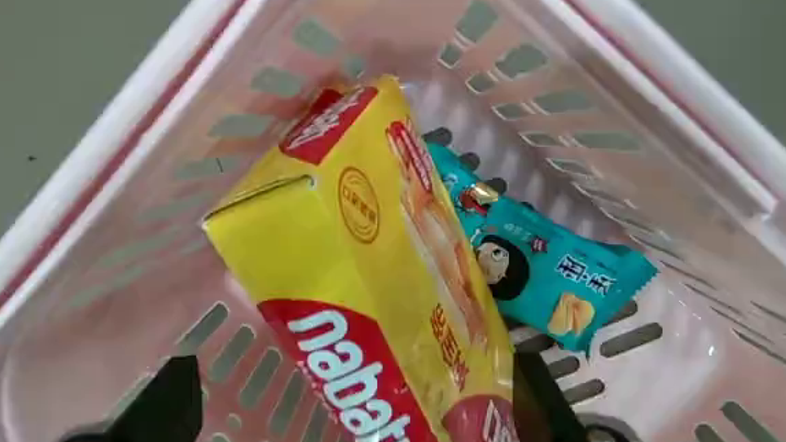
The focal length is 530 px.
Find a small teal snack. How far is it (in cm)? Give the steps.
Pixel: (560, 282)
Opposite edges: (494, 297), (539, 213)
Size in pixels = sqrt((539 - 494)^2 + (297 - 213)^2) = 95 px
Physical size: about 4.2 cm
Depth = focal length * physical size / size in pixels = 530 * 4.2 / 95 = 23.4 cm
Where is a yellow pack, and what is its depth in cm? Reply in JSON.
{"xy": [340, 236], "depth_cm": 13.5}
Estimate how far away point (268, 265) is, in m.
0.137
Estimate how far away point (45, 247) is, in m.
0.118
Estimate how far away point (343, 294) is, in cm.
13.9
